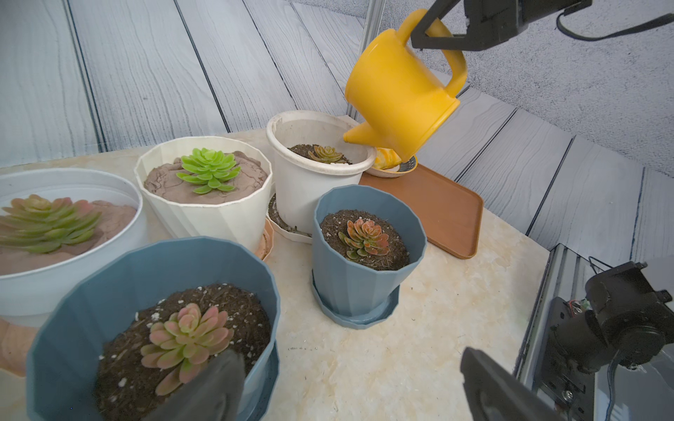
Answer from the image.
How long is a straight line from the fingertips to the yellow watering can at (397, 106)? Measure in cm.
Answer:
26.3 cm
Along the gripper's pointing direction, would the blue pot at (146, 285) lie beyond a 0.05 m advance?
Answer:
Yes
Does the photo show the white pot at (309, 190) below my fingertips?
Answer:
No
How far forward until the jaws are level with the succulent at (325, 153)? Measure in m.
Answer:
0.320 m
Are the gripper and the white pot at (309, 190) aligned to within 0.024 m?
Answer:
No
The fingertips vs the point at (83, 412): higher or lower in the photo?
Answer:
Higher
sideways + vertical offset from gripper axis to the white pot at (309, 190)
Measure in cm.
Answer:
Left 5.0 cm / down 2.5 cm
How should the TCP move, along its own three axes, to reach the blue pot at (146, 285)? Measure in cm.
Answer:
Left 16.2 cm / down 4.1 cm / forward 8.8 cm
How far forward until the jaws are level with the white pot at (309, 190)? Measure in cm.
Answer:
25.7 cm
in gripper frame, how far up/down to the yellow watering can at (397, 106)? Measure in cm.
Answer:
Up 7.8 cm
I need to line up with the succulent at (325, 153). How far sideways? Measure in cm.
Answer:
Left 3.0 cm
